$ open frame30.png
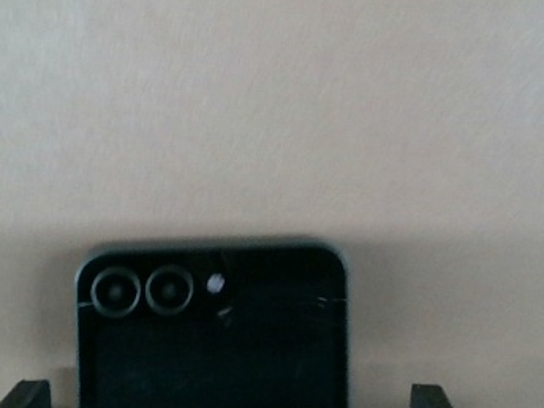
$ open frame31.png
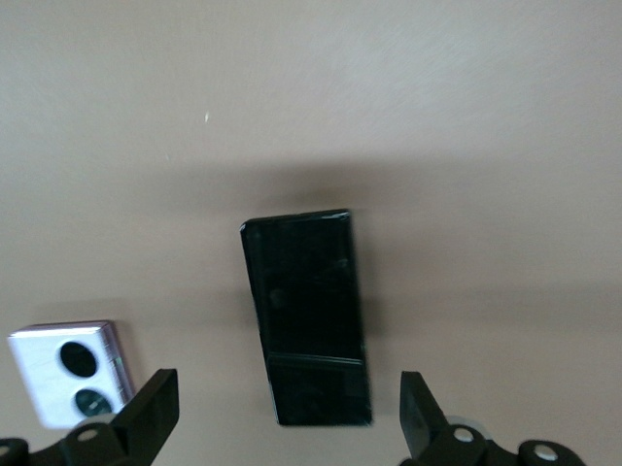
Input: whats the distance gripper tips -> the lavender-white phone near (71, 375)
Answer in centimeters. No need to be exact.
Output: approx. 21 cm
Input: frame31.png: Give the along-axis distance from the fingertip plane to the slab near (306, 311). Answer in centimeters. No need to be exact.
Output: approx. 8 cm
